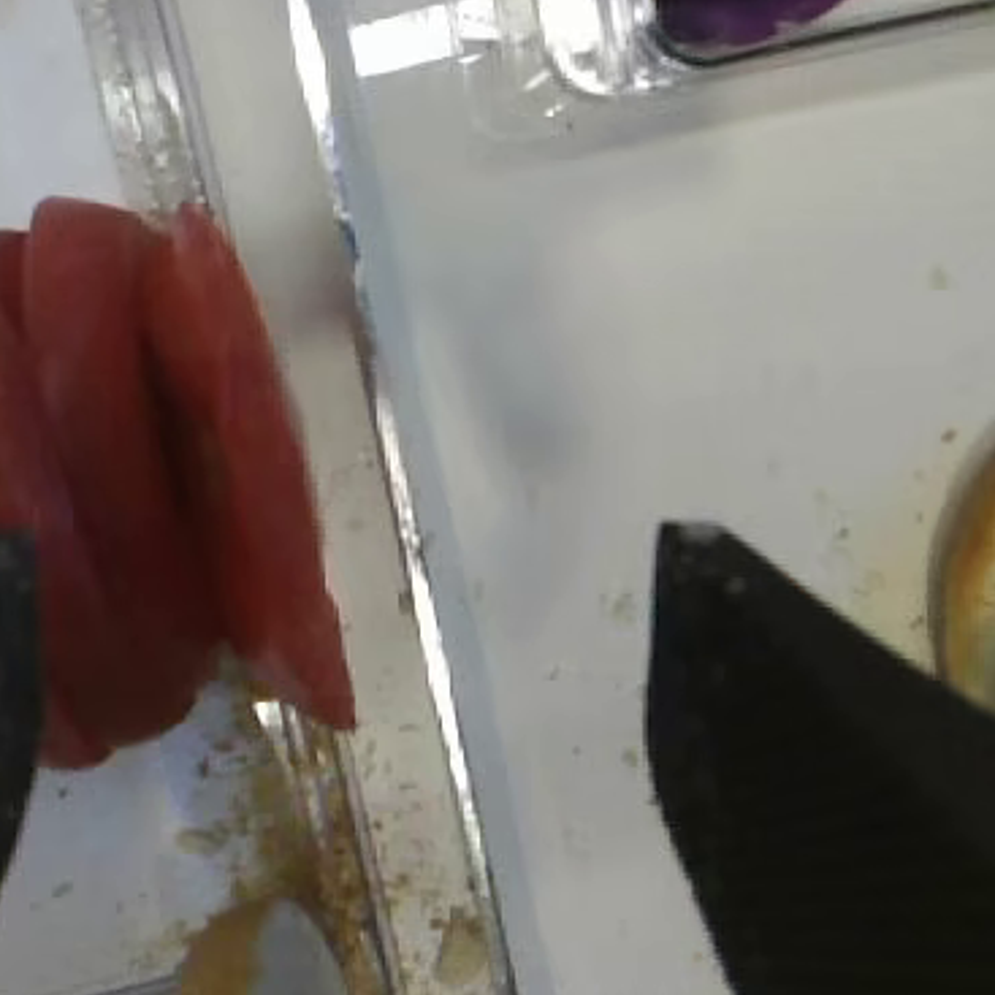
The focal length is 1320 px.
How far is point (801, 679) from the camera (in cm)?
8.8
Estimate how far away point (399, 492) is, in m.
0.240
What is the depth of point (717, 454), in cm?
24.3
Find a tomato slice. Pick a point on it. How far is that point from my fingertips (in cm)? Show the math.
Where the fingertips would meet: pixel (348, 619), depth ≈ 12.1 cm
Tomato slice: pixel (82, 248), depth ≈ 19.8 cm
Ahead = object depth - fingertip depth = 19.8 - 12.1 = 7.7 cm
Right of the fingertips ≈ -3.9 cm
Down from the fingertips ≈ -3.8 cm
Distance = √(ahead² + right² + down²) = √(7.7² + (-3.9)² + (-3.8)²) = 9.4 cm
